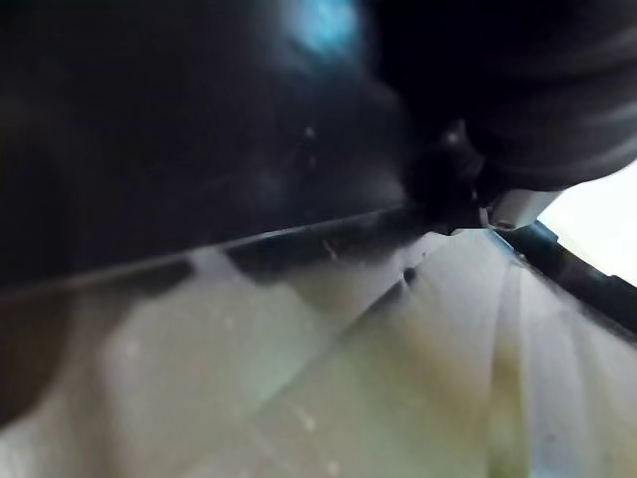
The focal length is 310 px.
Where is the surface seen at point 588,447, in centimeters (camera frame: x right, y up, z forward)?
(7.4, -5.4, 8.7)

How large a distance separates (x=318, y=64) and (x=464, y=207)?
68mm

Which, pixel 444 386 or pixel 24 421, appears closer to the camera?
pixel 24 421

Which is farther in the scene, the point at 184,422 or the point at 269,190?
the point at 269,190

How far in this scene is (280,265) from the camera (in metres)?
0.066

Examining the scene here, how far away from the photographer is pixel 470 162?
99 millimetres

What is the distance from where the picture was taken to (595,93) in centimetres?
5.3

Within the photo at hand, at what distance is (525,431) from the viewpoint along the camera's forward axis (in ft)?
0.256

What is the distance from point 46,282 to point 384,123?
0.243 ft

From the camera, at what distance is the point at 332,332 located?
0.065 m

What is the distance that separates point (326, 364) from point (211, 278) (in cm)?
2.7

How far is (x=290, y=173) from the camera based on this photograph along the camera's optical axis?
6.6 cm

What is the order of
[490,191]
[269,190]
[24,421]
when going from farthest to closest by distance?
[490,191]
[269,190]
[24,421]

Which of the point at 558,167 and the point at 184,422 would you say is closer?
the point at 184,422

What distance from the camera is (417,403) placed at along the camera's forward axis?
65mm

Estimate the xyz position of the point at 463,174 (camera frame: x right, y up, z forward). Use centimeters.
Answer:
(4.5, 2.7, 10.1)

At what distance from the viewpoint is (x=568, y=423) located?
0.296 ft

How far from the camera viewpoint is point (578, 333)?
0.138 metres

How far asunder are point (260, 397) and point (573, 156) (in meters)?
0.076

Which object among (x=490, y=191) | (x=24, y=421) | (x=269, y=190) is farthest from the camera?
(x=490, y=191)

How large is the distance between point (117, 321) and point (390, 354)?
53 mm

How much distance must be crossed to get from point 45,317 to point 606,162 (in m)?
0.099

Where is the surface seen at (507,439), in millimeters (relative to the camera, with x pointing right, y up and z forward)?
(43, -43, 74)
